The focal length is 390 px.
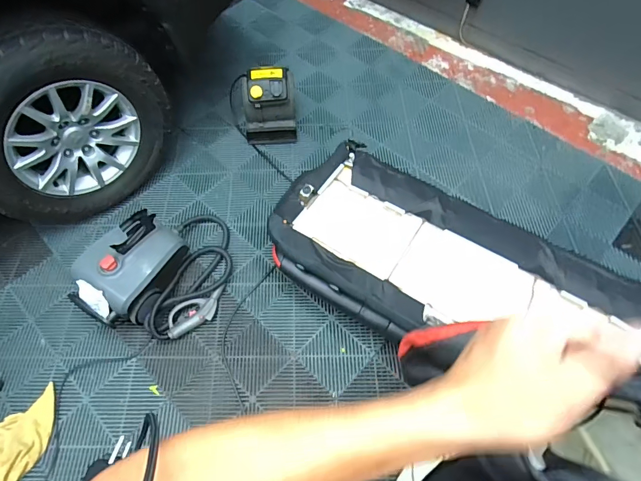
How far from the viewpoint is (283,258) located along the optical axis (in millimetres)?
1321

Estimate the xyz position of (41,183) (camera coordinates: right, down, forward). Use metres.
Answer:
(-0.978, -0.199, 1.287)

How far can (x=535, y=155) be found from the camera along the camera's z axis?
5.572 ft

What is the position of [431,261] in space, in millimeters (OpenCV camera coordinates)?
(345, 67, 1260)

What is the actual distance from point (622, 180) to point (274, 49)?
5.302 feet

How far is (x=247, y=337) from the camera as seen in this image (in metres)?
1.347

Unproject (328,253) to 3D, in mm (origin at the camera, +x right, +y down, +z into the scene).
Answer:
(20, 41, 1243)

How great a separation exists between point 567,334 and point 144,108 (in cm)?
156.9

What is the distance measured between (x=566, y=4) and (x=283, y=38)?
127.8cm

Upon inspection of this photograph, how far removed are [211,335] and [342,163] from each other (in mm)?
775

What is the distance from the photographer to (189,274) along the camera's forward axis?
4.716 ft

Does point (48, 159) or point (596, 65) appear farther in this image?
point (596, 65)

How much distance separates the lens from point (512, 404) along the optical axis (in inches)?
9.42

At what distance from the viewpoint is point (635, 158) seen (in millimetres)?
1740

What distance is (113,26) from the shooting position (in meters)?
1.342

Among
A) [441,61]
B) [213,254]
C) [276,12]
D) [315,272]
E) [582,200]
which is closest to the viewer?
[315,272]

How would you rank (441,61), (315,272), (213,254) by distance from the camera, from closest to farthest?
(315,272)
(213,254)
(441,61)

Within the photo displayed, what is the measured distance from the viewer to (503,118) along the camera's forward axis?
180.6 centimetres

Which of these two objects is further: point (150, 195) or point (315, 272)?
point (150, 195)

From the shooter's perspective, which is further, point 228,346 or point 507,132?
point 507,132

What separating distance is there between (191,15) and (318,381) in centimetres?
145.9

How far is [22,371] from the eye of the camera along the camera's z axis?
48.78 inches

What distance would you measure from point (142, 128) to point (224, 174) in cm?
38.2
